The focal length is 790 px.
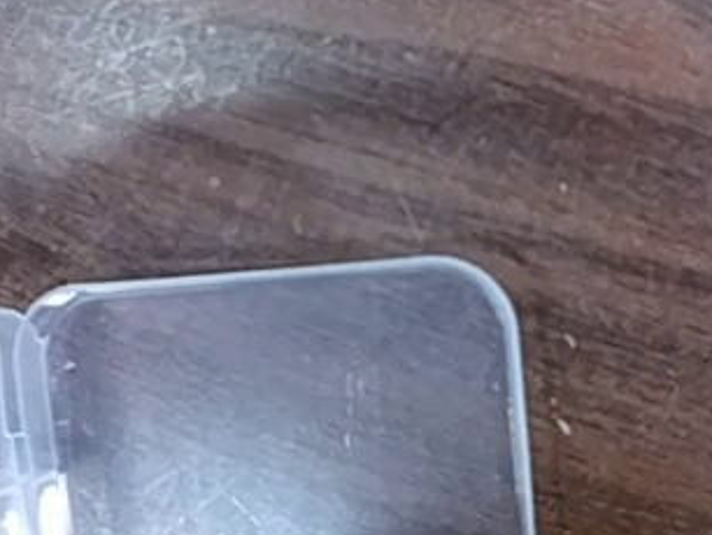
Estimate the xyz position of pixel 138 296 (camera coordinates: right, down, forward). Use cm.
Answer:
(-3.1, 0.4, 10.9)

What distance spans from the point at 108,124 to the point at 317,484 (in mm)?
59

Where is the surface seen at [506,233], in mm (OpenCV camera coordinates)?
(19, -4, 99)

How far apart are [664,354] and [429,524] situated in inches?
1.48

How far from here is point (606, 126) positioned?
0.319 feet

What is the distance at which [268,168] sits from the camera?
0.106 m

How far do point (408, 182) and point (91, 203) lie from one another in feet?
0.153

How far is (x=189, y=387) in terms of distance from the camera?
0.351 ft

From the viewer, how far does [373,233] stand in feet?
0.337

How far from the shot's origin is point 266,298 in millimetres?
105

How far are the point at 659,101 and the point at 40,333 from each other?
9.4 centimetres

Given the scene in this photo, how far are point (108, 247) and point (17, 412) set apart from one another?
0.096ft

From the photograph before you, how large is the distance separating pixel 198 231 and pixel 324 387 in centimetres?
2.7

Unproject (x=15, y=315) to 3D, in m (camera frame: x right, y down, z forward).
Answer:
(-0.052, 0.008, 0.114)

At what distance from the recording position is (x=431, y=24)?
0.337 ft

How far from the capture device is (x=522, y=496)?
0.097m

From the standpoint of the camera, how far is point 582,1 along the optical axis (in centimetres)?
9.9

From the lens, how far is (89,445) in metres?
0.109
